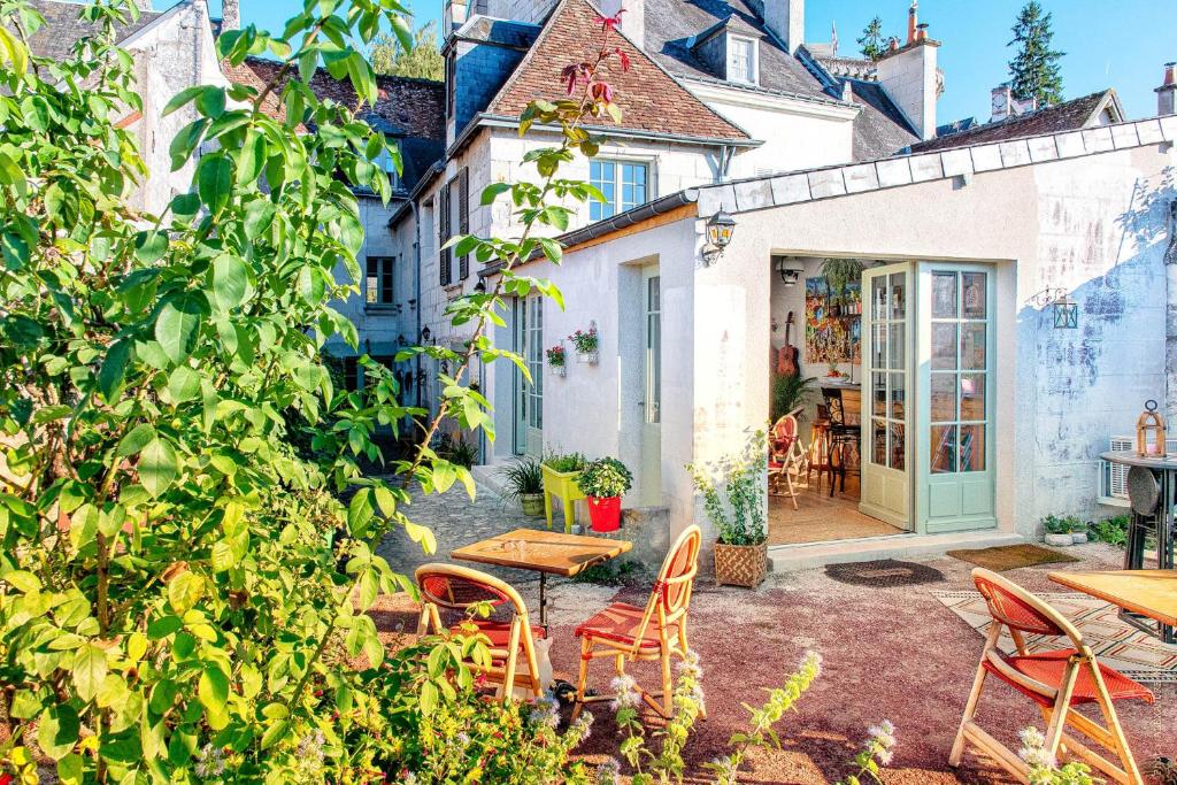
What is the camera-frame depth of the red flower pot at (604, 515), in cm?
720.7
